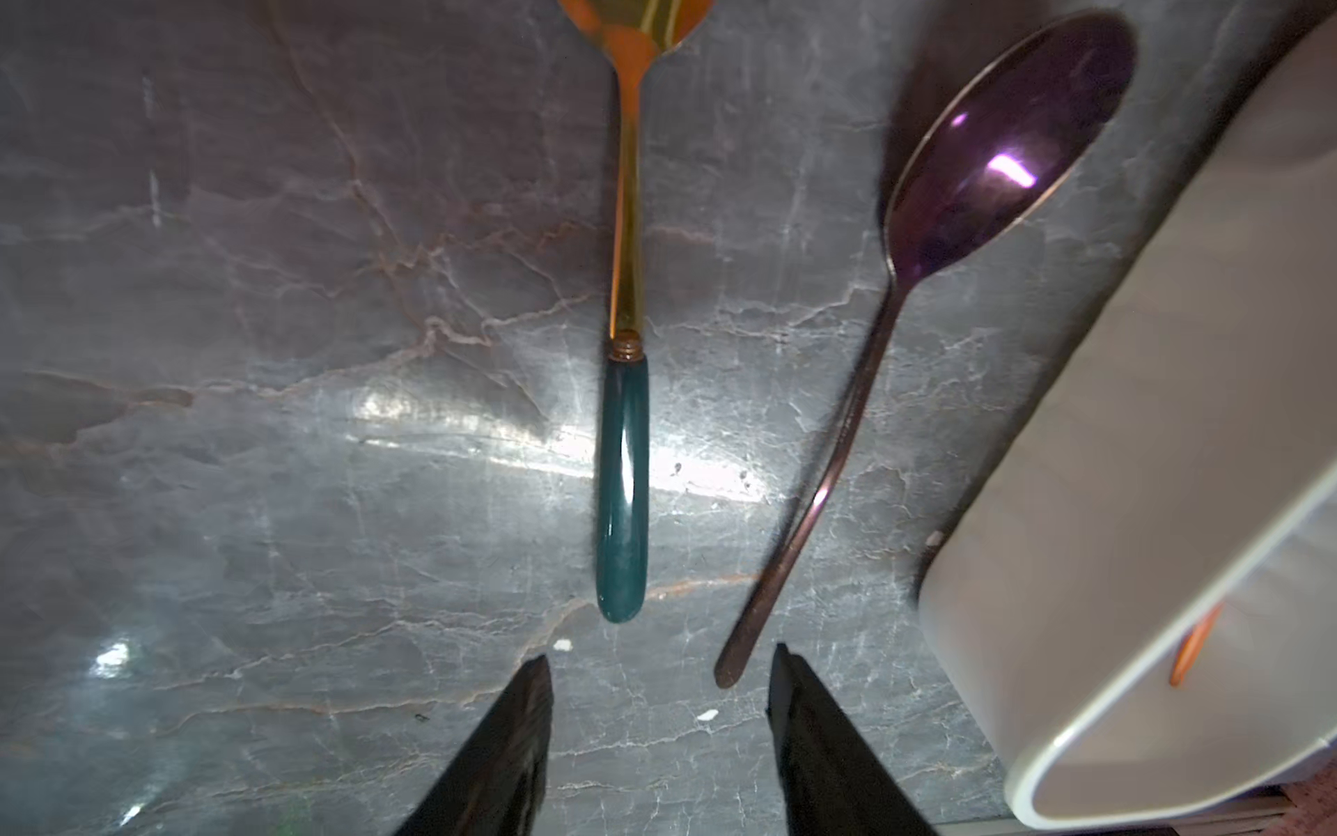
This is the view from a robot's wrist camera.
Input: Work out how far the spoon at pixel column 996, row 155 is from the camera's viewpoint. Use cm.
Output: About 10.1 cm.
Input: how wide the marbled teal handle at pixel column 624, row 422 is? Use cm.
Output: Just about 1.4 cm.
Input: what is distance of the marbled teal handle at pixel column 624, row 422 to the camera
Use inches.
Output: The marbled teal handle at pixel column 624, row 422 sits about 4.7 in away.
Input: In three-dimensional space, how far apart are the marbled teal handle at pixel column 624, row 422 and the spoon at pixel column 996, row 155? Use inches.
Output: Around 3.9 in.
